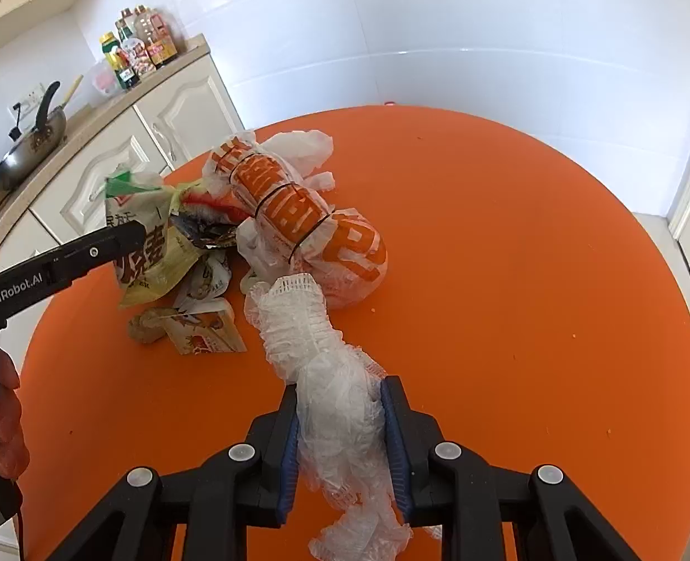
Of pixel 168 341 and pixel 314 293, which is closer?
pixel 314 293

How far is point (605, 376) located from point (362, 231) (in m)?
0.132

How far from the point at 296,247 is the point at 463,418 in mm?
105

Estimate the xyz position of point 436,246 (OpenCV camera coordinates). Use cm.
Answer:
(5.0, -1.9, 18.4)

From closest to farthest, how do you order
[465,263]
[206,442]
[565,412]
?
1. [565,412]
2. [206,442]
3. [465,263]

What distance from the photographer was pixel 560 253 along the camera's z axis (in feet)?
0.529

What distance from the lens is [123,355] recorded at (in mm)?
192

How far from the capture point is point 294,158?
0.218m

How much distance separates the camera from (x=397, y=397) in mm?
98

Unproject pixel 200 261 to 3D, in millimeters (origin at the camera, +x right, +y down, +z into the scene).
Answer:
(-91, -13, 204)

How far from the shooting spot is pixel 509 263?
0.165m

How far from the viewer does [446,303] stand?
160 mm

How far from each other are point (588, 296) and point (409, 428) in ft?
0.411

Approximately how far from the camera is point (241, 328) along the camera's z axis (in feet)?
0.593

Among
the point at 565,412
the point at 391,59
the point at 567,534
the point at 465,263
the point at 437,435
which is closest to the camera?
the point at 567,534

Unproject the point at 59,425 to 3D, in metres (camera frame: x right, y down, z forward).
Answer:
(-0.208, 0.101, 0.167)

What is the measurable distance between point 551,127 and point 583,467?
107.4 cm

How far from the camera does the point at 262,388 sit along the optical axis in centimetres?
15.5

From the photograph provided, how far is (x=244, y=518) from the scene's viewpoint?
6.0 centimetres

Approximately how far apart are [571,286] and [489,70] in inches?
35.99

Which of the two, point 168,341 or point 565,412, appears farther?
point 168,341

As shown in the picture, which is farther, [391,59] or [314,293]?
[391,59]
